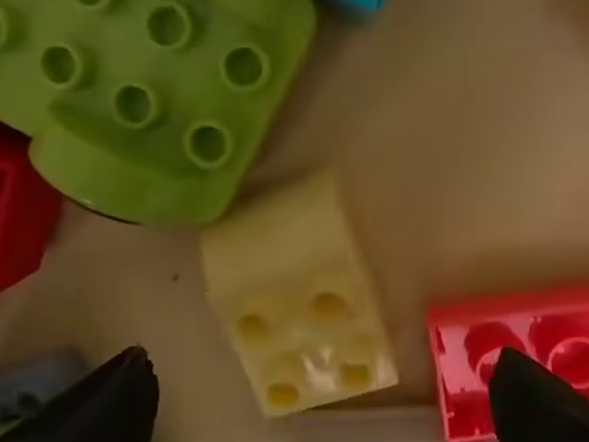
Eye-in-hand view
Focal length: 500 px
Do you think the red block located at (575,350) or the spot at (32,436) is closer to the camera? The spot at (32,436).
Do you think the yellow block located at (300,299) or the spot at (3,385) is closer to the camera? The yellow block located at (300,299).
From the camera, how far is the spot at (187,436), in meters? Approximately 0.147 m.
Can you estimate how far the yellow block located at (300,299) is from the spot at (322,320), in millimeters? Approximately 7 mm.
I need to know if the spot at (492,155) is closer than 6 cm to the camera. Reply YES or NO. NO.
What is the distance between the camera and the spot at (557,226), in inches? Approximately 4.6 in.
